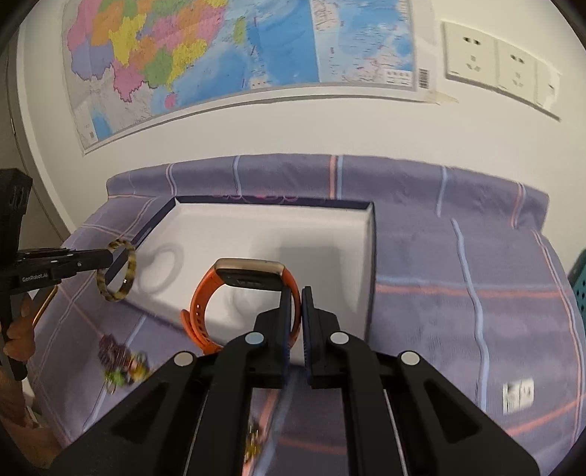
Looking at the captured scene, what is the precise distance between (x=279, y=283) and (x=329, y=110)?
27.2 centimetres

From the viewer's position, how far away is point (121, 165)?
483mm

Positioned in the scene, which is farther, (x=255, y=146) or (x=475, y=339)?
(x=255, y=146)

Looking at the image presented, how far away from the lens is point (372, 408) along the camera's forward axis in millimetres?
45

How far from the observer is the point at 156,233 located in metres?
0.30

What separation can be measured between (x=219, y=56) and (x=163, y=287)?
0.34 m

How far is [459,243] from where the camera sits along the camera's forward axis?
0.714ft

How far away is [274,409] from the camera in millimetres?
134

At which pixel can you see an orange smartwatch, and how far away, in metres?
[251,273], 0.126 metres

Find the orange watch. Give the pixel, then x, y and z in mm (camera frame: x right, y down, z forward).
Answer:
[232, 294], at (-60, 56, 218)

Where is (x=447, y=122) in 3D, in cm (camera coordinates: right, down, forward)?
(22.0, -16.5, 24.2)

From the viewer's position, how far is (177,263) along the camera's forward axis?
260mm

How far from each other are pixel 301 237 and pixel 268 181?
148mm

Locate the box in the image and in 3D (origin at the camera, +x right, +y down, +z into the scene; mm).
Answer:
[370, 256], at (73, 18, 207)

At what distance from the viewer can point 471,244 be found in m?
0.21

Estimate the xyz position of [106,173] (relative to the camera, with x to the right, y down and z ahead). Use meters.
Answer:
(-0.595, -0.202, 0.526)

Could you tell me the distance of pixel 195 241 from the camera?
11.24 inches

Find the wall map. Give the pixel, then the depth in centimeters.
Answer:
(218, 51), 25.4 centimeters

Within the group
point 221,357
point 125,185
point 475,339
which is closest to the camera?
point 221,357

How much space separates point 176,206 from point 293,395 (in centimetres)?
32.0

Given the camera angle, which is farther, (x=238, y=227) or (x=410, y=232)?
(x=238, y=227)
